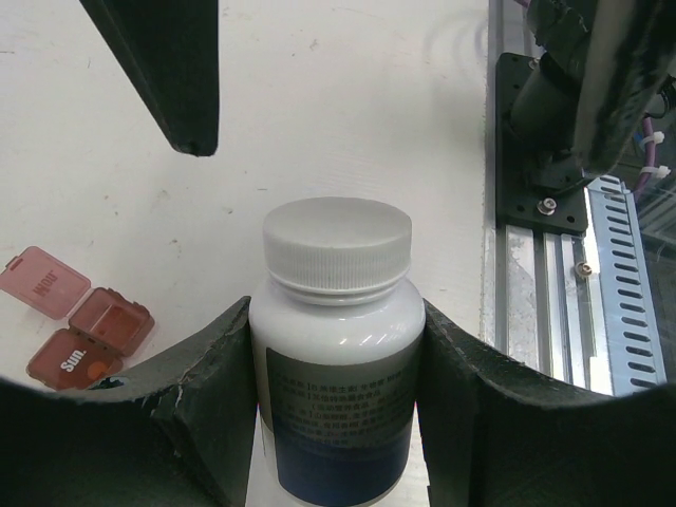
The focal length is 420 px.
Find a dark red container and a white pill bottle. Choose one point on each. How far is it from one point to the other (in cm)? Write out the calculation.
Dark red container: at (79, 333), depth ≈ 22.7 cm
White pill bottle: at (336, 349), depth ≈ 9.9 cm
Offset across the image ≈ 14.4 cm
Depth offset = 22.7 − 9.9 = 12.8 cm
Distance = √(offset across the image² + depth offset²) = √(14.4² + 12.8²) = 19.3 cm
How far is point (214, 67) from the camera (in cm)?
10.9
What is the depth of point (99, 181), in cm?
29.8
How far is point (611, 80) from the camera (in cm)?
6.7
